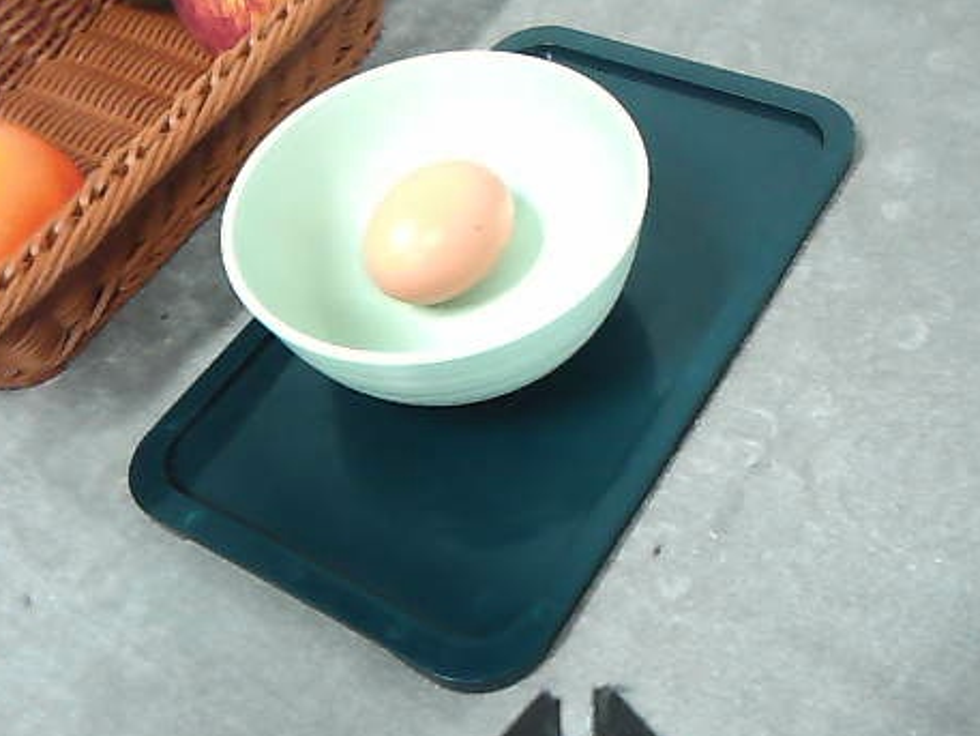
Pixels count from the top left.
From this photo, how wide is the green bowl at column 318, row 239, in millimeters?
124 mm
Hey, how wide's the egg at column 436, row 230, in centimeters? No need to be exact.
5 cm
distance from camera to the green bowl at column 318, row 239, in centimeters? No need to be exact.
32 cm
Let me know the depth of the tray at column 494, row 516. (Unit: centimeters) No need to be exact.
31 cm
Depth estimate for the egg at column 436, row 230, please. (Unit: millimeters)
316 mm
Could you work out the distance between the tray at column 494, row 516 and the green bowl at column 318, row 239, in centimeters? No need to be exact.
11 cm
